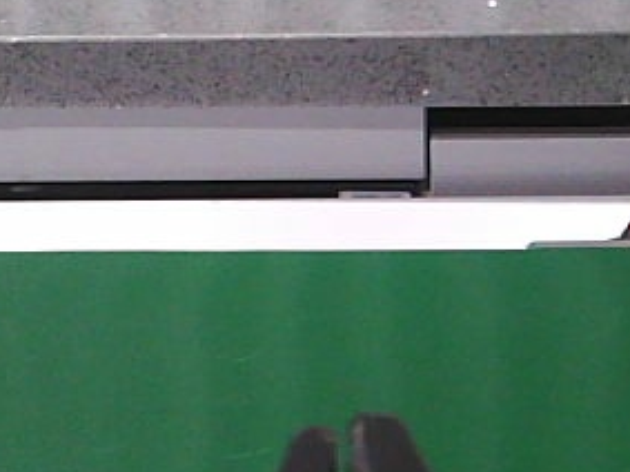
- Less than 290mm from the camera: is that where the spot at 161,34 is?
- no
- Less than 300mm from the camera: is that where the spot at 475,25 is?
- no
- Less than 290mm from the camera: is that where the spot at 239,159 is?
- no
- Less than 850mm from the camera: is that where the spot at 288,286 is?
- yes
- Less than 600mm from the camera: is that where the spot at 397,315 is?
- yes
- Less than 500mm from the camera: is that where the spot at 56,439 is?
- yes
